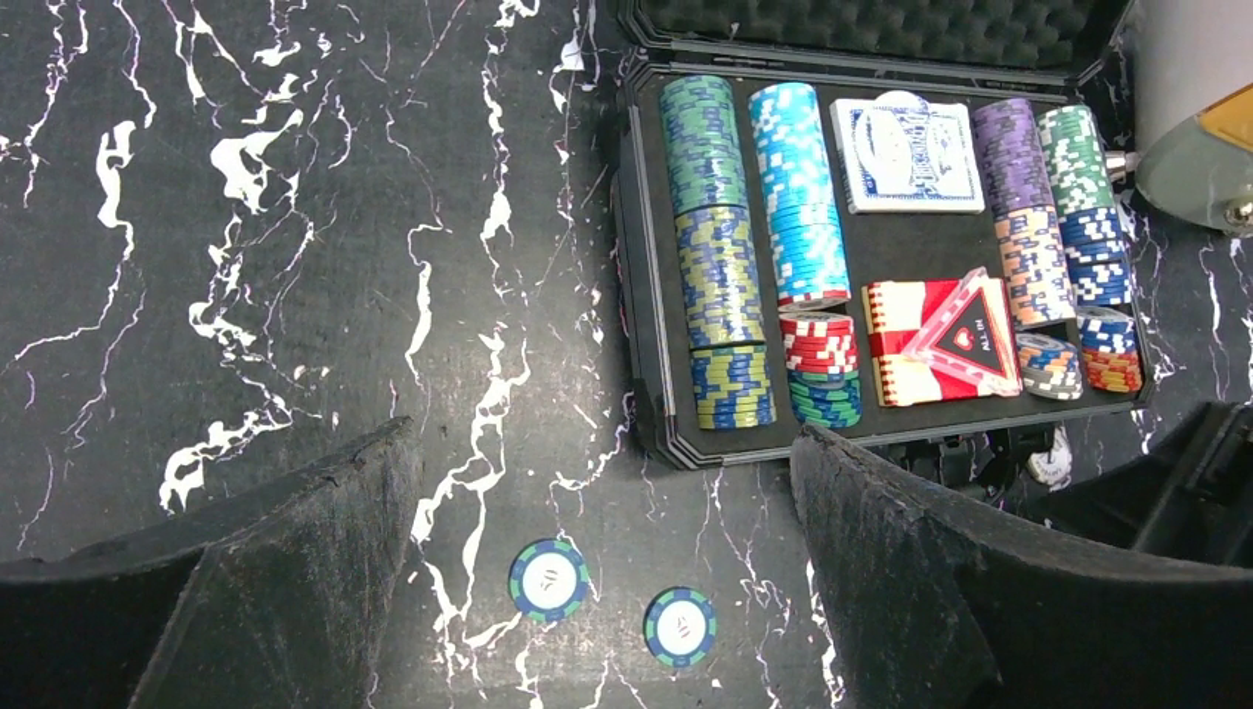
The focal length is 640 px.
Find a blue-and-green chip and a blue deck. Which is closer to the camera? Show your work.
Blue-and-green chip: at (548, 576), depth ≈ 32.1 cm
Blue deck: at (906, 154), depth ≈ 35.3 cm
Depths: 32.1 < 35.3
Closer to the camera: blue-and-green chip
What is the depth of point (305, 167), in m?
0.318
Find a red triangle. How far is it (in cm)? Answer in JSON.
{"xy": [968, 328], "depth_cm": 33.6}
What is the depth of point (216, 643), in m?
0.072
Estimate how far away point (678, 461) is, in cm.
30.5
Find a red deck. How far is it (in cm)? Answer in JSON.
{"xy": [899, 343], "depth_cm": 33.3}
